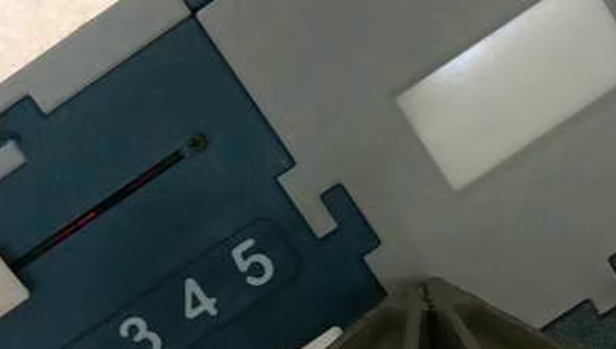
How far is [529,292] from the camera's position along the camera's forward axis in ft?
0.480

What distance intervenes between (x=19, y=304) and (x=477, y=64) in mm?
111

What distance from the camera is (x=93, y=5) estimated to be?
227mm

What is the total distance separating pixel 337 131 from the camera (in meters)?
0.143

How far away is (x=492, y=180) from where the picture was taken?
14.3cm

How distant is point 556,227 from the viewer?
144 mm

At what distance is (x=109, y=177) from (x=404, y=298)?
0.221 ft

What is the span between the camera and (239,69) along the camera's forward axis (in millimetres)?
142

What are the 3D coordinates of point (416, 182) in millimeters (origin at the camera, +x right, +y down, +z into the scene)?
(24, 2, 144)

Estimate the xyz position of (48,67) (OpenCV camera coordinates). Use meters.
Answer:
(-0.052, -0.022, 0.144)

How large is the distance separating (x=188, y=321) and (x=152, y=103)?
0.157ft

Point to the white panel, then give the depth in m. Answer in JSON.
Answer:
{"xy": [519, 82], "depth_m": 0.141}

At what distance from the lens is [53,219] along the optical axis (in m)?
0.147

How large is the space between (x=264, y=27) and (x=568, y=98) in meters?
0.066

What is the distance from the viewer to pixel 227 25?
0.462 ft
